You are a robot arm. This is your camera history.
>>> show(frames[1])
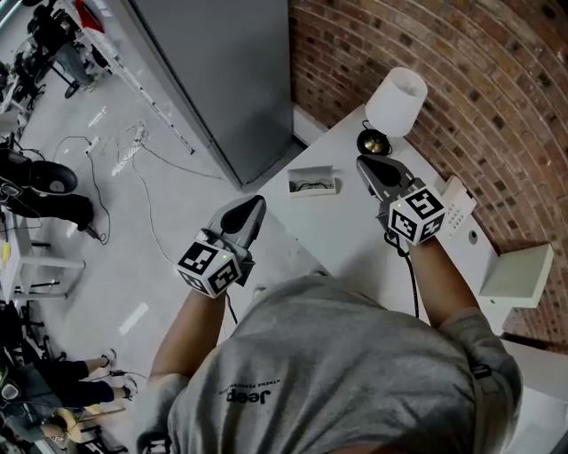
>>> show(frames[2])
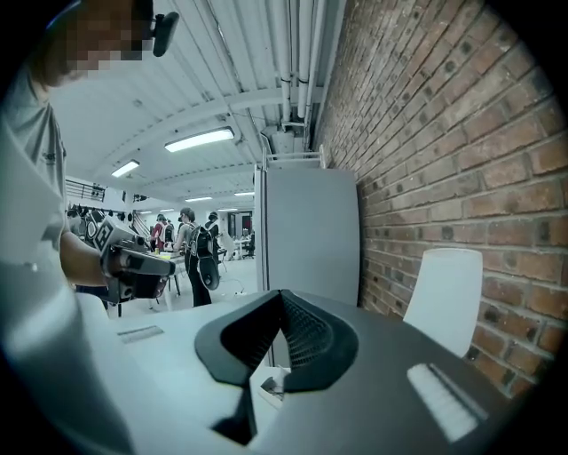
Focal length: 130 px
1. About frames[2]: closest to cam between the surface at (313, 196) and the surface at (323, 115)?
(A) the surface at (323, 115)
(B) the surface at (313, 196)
(B)
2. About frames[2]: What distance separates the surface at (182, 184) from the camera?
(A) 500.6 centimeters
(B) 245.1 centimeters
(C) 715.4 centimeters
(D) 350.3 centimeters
(D)
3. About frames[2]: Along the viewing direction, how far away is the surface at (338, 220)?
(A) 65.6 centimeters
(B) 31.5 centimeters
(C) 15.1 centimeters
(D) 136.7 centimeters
(A)
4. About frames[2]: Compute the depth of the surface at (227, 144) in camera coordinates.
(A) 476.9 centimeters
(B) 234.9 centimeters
(B)
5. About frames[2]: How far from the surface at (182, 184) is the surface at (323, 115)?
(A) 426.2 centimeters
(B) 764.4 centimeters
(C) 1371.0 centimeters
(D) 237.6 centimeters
(A)
